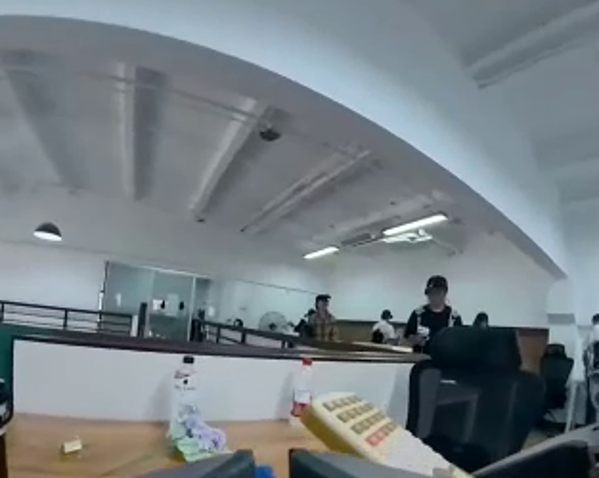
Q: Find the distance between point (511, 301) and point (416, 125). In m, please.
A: 3.63
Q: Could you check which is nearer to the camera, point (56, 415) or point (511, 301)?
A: point (56, 415)
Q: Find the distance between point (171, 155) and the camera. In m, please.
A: 4.05
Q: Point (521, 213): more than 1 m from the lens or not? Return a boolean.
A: true
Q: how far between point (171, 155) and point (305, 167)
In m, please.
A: 1.93
